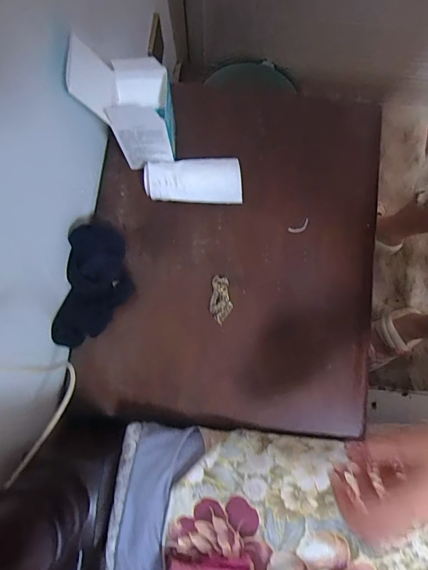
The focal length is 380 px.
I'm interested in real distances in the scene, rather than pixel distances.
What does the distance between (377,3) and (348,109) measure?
43.0 cm

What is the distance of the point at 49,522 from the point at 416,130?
114.0 cm

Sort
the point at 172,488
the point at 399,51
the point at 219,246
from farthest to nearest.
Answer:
the point at 399,51 → the point at 219,246 → the point at 172,488

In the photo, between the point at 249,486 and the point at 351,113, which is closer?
the point at 249,486

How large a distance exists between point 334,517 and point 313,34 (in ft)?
2.916

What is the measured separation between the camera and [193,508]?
399 millimetres

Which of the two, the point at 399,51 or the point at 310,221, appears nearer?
the point at 310,221

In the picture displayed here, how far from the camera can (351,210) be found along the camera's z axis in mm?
519

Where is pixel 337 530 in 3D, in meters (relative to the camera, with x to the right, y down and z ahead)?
(0.132, 0.262, 0.405)

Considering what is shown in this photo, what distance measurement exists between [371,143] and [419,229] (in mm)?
424

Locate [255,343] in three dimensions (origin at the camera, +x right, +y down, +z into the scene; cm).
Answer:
(5.5, 7.7, 50.0)

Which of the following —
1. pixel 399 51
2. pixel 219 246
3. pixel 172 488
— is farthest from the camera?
pixel 399 51

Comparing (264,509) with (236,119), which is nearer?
(264,509)

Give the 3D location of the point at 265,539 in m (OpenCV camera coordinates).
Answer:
(0.056, 0.272, 0.405)

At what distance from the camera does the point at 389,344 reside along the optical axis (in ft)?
2.891

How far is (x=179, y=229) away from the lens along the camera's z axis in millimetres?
516

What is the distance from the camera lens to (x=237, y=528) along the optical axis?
40.1 cm

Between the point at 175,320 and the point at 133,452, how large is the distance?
0.162 meters

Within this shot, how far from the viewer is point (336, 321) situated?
50.3cm

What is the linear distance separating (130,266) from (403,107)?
35.05 inches

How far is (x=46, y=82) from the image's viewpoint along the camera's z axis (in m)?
0.969

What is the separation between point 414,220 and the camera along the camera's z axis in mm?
840

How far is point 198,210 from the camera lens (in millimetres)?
516
